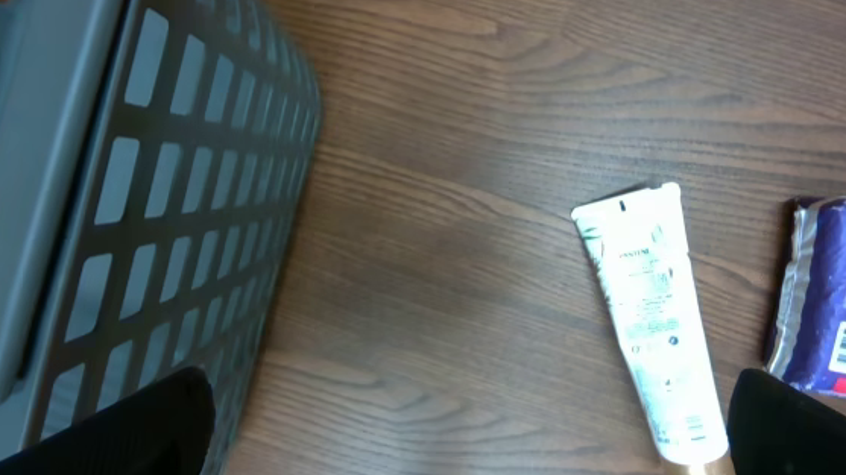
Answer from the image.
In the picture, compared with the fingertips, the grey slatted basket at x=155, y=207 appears higher.
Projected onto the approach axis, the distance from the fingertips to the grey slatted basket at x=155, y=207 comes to 8.1 cm.
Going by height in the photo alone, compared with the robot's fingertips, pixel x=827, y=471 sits lower.
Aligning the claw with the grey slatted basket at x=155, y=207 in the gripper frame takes 10.4 cm left and 0.3 cm up.
